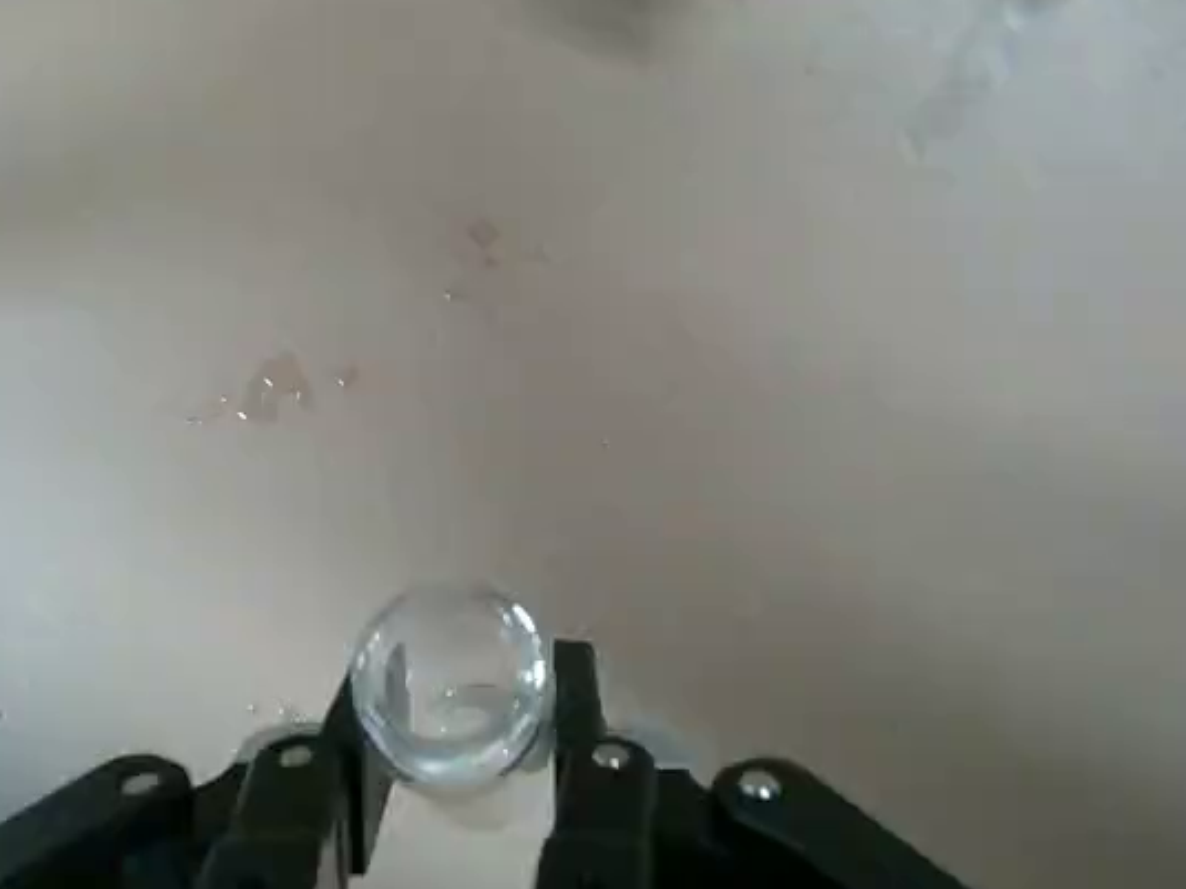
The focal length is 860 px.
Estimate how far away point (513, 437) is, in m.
0.323
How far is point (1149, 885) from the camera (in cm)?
28.1
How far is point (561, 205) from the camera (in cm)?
32.8
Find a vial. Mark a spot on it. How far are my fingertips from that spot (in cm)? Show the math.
Where the fingertips would meet: at (479, 686), depth ~ 15.6 cm
Vial: at (448, 677), depth ~ 12.4 cm
Ahead = object depth - fingertip depth = 12.4 - 15.6 = -3.2 cm
Right of the fingertips ~ -0.3 cm
Down from the fingertips ~ -1.2 cm
Straight-line distance = sqrt(ahead**2 + right**2 + down**2) = sqrt((-3.2)**2 + (-0.3)**2 + (-1.2)**2) = 3.4 cm
